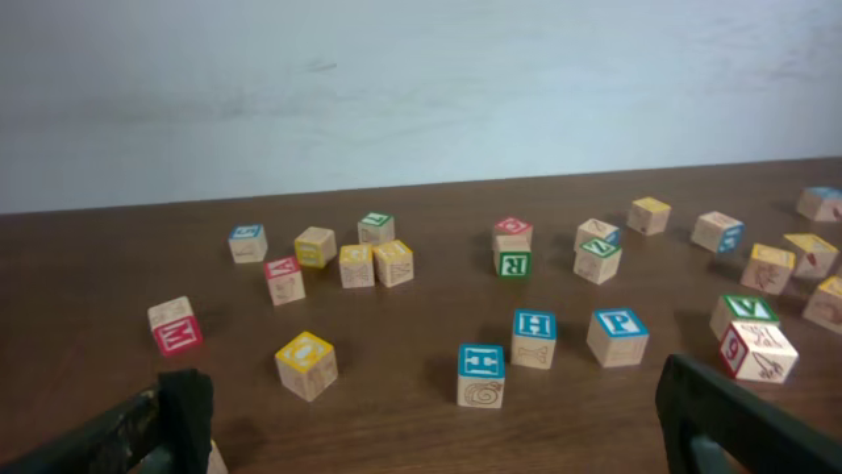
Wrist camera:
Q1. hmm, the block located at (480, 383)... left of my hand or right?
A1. Right.

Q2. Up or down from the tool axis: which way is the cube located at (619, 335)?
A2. Down.

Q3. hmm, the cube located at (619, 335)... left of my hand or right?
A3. Right.

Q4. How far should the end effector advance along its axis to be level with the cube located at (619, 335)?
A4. 17.6 centimetres.

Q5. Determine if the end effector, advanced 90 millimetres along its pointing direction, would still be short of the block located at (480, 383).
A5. Yes.

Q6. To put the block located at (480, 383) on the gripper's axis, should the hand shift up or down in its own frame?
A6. Down.

